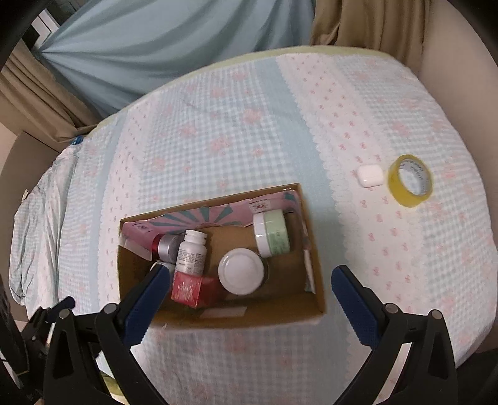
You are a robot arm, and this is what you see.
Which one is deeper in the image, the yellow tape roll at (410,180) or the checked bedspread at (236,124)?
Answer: That would be the checked bedspread.
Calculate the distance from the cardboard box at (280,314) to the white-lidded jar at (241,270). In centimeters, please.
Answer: ~8.5 cm
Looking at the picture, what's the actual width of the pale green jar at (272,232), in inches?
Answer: Maybe 1.8 in.
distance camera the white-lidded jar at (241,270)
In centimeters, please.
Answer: Its depth is about 26.5 cm.
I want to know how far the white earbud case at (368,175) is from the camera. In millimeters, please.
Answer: I'd say 293 mm.
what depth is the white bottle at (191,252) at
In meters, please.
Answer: Somewhere near 0.306 m.
